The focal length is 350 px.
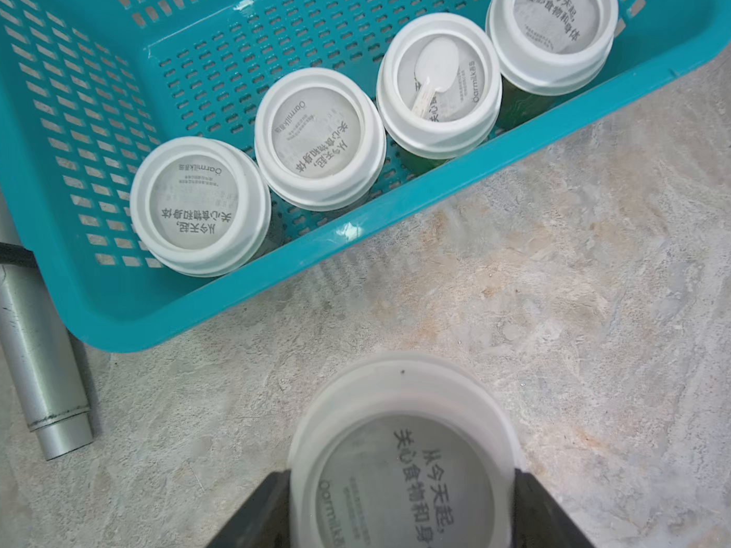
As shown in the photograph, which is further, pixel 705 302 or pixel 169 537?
pixel 169 537

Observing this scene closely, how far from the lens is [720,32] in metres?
0.149

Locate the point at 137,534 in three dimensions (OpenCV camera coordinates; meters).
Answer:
(-0.157, 0.171, 0.259)

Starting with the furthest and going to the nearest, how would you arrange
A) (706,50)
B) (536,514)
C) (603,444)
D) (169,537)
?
1. (169,537)
2. (603,444)
3. (706,50)
4. (536,514)

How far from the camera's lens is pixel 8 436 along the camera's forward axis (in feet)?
0.916

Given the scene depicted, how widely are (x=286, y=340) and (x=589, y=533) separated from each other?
0.247 meters

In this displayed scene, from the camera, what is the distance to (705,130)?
23.8 cm

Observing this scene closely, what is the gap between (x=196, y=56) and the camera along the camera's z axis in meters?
0.291

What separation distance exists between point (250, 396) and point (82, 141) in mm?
175

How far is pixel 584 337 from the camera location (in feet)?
0.768

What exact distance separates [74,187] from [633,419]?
36.5 cm

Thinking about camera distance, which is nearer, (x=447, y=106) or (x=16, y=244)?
(x=447, y=106)

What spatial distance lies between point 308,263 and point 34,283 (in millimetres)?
222

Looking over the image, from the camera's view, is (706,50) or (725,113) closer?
(706,50)

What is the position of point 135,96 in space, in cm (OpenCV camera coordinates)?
(-16.1, -11.8, 27.3)

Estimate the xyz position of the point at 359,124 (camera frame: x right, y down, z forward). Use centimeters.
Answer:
(-0.2, -7.5, 19.3)

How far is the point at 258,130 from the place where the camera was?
19.0 cm

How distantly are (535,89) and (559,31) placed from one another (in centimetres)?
3.2

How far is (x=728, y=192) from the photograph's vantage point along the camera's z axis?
23.2 centimetres

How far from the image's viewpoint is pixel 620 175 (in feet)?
0.794

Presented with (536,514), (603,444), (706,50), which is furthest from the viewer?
(603,444)

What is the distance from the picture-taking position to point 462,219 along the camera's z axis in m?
0.253

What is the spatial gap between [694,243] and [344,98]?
26.4 centimetres
